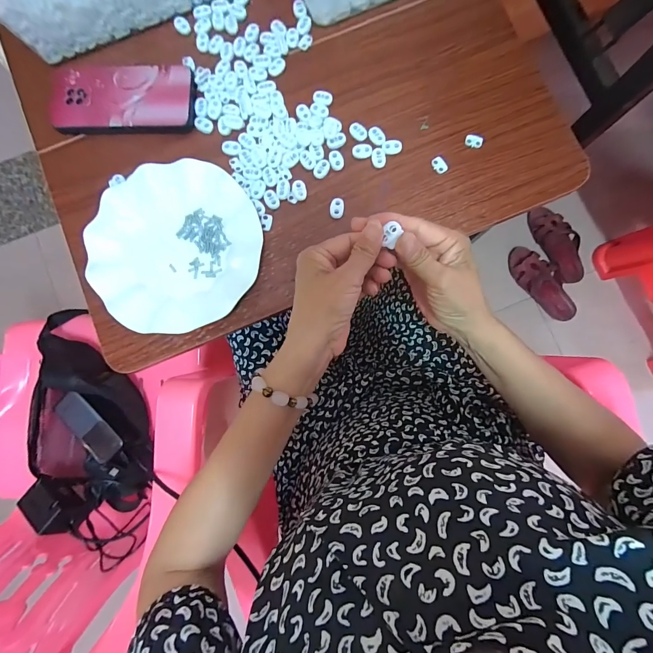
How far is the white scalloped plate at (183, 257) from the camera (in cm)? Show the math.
Opposite edges: (83, 243), (263, 243)
True size across the view ≈ 19.7 cm
Size in pixels = 263 − 83 = 180 px
Focal length ≈ 330 px
Depth = focal length × true size ÷ size in pixels = 330 × 19.7 ÷ 180 = 36.1 cm
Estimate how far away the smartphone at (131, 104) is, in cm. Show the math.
Opposite edges: (49, 99), (194, 99)
True size across the view ≈ 17.1 cm
Size in pixels = 194 − 49 = 145 px
Depth = focal length × true size ÷ size in pixels = 330 × 17.1 ÷ 145 = 38.9 cm
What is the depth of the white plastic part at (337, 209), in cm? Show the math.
Opposite edges: (336, 197), (336, 219)
True size across the view ≈ 2.5 cm
Size in pixels = 219 − 197 = 22 px
Depth = focal length × true size ÷ size in pixels = 330 × 2.5 ÷ 22 = 37.5 cm
